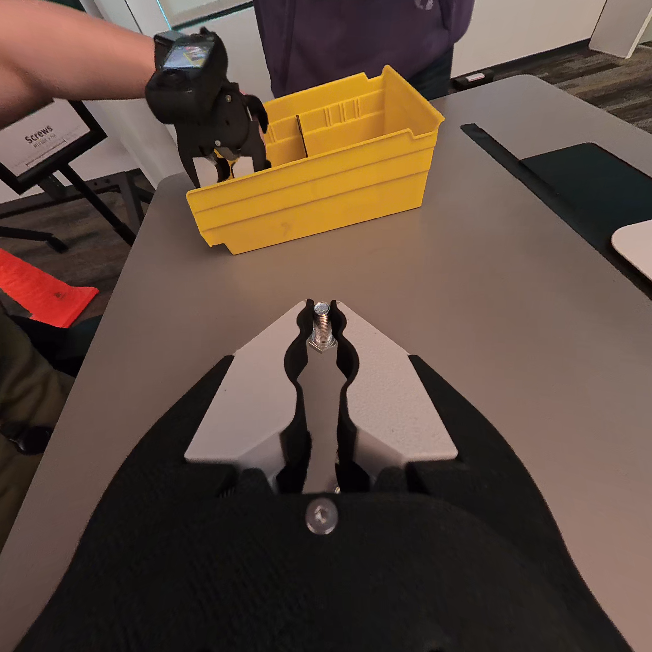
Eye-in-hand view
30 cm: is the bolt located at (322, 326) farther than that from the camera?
nope

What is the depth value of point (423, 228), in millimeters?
About 341 mm from the camera.

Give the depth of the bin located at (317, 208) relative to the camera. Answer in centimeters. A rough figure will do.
I'd estimate 33 cm.

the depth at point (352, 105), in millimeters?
About 416 mm.

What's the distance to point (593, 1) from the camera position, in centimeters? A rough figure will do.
I'd say 203 cm.

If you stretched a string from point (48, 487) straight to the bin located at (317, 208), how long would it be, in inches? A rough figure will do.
About 15 in, straight-line.

